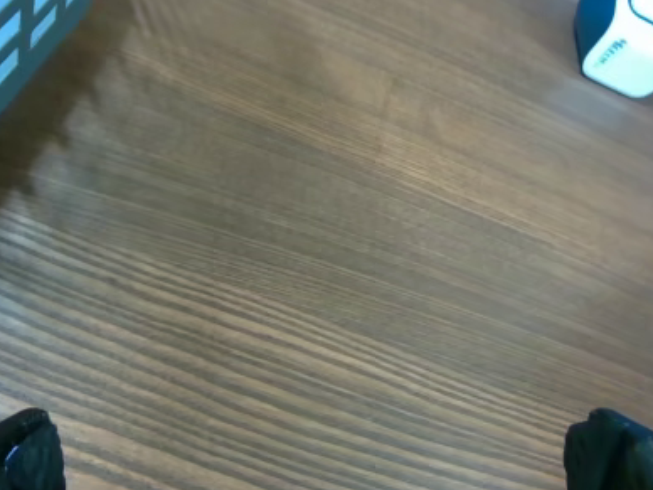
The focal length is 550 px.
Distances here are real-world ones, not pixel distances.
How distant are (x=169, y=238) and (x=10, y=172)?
86mm

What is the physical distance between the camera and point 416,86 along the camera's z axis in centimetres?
43.7

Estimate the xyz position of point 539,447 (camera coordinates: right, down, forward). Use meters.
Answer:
(0.126, 0.120, 0.323)

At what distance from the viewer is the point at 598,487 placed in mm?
90

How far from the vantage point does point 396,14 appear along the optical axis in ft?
1.557

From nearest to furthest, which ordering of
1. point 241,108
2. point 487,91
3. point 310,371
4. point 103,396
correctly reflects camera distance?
1. point 103,396
2. point 310,371
3. point 241,108
4. point 487,91

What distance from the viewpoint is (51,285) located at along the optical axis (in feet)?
0.858

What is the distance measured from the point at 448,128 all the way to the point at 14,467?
394 mm

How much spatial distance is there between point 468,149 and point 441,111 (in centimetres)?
3.7

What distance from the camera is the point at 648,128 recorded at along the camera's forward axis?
544 millimetres

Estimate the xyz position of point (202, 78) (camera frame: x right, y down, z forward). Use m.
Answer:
(-0.081, -0.110, 0.358)

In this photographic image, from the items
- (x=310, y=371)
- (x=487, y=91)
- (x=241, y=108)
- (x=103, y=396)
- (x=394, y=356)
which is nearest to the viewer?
(x=103, y=396)

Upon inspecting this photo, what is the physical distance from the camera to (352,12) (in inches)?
17.80

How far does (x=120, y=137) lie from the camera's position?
0.314 metres

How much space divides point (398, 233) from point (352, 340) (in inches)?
3.36

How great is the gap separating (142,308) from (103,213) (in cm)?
5.8

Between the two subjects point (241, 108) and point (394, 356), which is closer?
point (394, 356)

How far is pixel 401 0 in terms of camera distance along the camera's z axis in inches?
19.21

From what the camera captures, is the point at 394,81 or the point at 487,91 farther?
the point at 487,91

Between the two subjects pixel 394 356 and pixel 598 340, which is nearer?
pixel 394 356

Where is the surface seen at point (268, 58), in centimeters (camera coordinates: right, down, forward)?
(-4.2, -13.4, 39.0)

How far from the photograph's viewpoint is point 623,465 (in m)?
0.083

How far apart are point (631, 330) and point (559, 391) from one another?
0.096m
